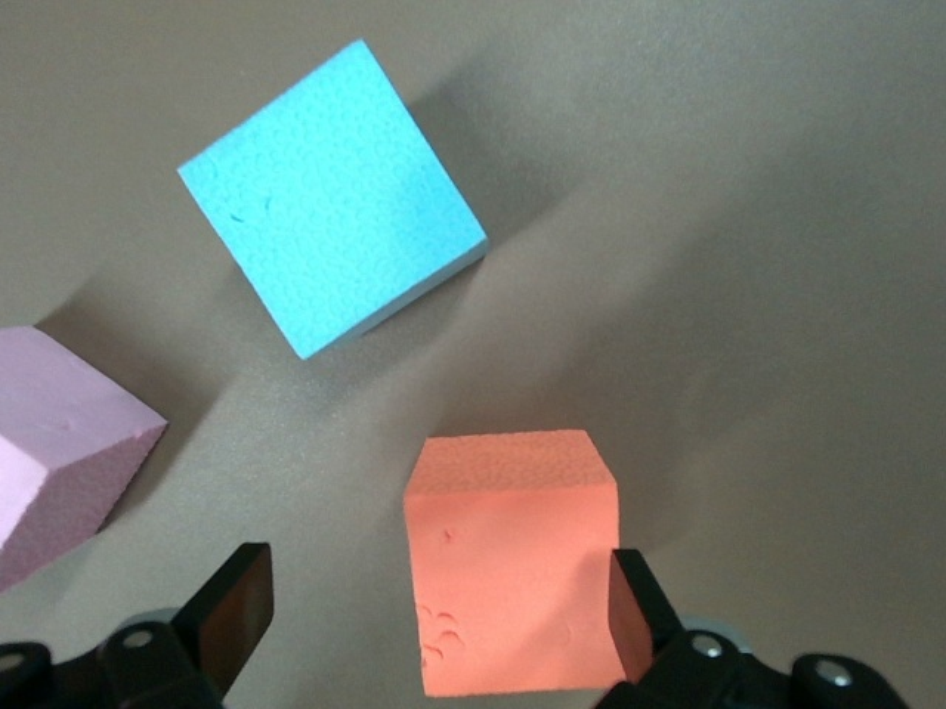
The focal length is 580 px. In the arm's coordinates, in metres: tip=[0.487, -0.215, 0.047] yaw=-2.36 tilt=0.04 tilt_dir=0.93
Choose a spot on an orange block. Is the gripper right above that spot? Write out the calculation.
Orange block: at (510, 513)
Spot straight below the gripper: (441, 577)
Gap right in the image ≈ 0.020 m
Gap up in the image ≈ 0.021 m
Image right, in the arm's axes = (cos(yaw), sin(yaw)) = (cos(-2.36), sin(-2.36)) = (-0.710, -0.704)
Image up, in the arm's axes = (-sin(yaw), cos(yaw)) = (0.704, -0.710)
Move = gap right * image right + gap up * image up = 0.020 * (-0.710, -0.704) + 0.021 * (0.704, -0.710) = (0.001, -0.029) m
Goal = tip + move = (0.487, -0.215) + (0.001, -0.029) = (0.488, -0.244) m
Distance to move = sqrt(0.001^2 + (-0.029)^2) = 0.029 m
Lined up (within 0.02 m)? 0.029 >= 0.02, so no
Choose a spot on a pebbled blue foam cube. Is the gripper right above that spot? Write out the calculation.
Pebbled blue foam cube: at (330, 198)
Spot straight below the gripper: (441, 577)
Gap right in the image ≈ -0.024 m
Gap up in the image ≈ 0.106 m
Image right, in the arm's axes = (cos(yaw), sin(yaw)) = (cos(-2.36), sin(-2.36)) = (-0.710, -0.704)
Image up, in the arm's axes = (-sin(yaw), cos(yaw)) = (0.704, -0.710)
Move = gap right * image right + gap up * image up = -0.024 * (-0.710, -0.704) + 0.106 * (0.704, -0.710) = (0.092, -0.058) m
Goal = tip + move = (0.487, -0.215) + (0.092, -0.058) = (0.579, -0.273) m
Distance to move = sqrt(0.092^2 + (-0.058)^2) = 0.109 m
Lined up (within 0.02 m)? 0.109 >= 0.02, so no
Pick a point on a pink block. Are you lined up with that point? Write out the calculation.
Pink block: at (77, 435)
Spot straight below the gripper: (441, 577)
Gap right in the image ≈ -0.116 m
Gap up in the image ≈ 0.039 m
Image right, in the arm's axes = (cos(yaw), sin(yaw)) = (cos(-2.36), sin(-2.36)) = (-0.710, -0.704)
Image up, in the arm's axes = (-sin(yaw), cos(yaw)) = (0.704, -0.710)
Move = gap right * image right + gap up * image up = -0.116 * (-0.710, -0.704) + 0.039 * (0.704, -0.710) = (0.110, 0.054) m
Goal = tip + move = (0.487, -0.215) + (0.110, 0.054) = (0.597, -0.161) m
Distance to move = sqrt(0.110^2 + 0.054^2) = 0.123 m
Lined up (within 0.02 m)? 0.123 >= 0.02, so no
